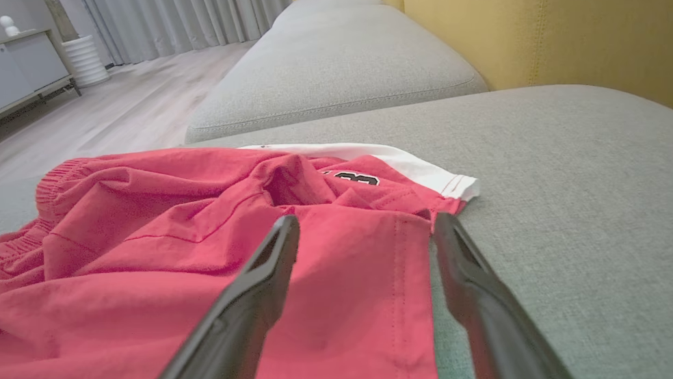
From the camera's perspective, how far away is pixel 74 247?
214 millimetres

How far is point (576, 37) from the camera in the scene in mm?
467

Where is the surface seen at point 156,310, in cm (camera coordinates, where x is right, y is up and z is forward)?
(-8.7, -5.8, 16.7)

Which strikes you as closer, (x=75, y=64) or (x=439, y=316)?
(x=439, y=316)

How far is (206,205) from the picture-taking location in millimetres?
227

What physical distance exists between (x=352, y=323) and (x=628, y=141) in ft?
0.958

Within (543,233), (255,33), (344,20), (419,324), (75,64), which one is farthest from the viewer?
(255,33)

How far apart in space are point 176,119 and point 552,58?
1702 millimetres

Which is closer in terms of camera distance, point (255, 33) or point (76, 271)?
point (76, 271)

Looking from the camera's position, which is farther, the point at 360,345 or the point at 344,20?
the point at 344,20

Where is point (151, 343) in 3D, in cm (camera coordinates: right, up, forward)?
(-8.6, -7.2, 16.0)

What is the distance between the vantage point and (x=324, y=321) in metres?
0.158

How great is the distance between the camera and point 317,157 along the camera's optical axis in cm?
27.1

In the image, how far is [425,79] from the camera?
1.911ft

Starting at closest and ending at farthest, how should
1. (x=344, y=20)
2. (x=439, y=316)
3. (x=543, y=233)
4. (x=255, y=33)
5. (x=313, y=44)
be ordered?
(x=439, y=316)
(x=543, y=233)
(x=313, y=44)
(x=344, y=20)
(x=255, y=33)

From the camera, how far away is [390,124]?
37.9 centimetres

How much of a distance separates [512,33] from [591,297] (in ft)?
1.623

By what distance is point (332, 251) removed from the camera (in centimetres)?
16.4

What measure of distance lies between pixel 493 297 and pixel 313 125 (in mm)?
363

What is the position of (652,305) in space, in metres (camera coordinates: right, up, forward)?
(0.160, -0.059, 0.154)

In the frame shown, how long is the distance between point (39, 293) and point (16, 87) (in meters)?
2.733

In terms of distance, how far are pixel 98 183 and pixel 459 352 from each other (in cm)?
24.4

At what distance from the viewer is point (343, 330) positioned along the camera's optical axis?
6.18 inches
